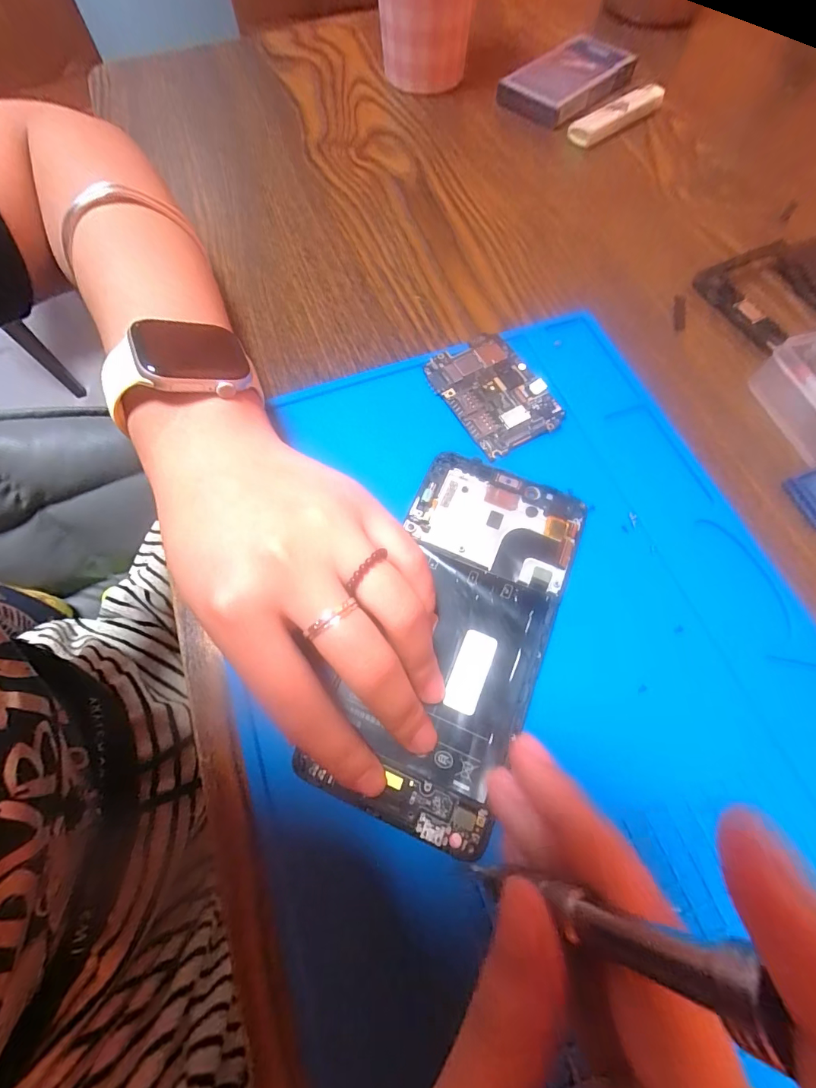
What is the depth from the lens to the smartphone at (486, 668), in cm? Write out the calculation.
Edges: (486, 463), (378, 819)
Actual size parallel to the image plane: about 15.0 cm
Size in pixels = sqrt((486 - 378)^2 + (819 - 463)^2) = 372 px
Focal length: about 430 px
Depth = focal length * actual size / size in pixels = 430 * 15.0 / 372 = 17.3 cm
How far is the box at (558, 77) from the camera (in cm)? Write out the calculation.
Edges: (512, 111), (624, 49)
Actual size parallel to the image plane: about 9.7 cm
Size in pixels = sqrt((624 - 512)^2 + (111 - 49)^2) = 128 px
Depth = focal length * actual size / size in pixels = 430 * 9.7 / 128 = 32.6 cm
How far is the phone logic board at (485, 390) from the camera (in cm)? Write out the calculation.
Edges: (445, 351), (521, 445)
Actual size parallel to the image plane: about 6.1 cm
Size in pixels = sqrt((521 - 445)^2 + (445 - 351)^2) = 121 px
Depth = focal length * actual size / size in pixels = 430 * 6.1 / 121 = 21.7 cm
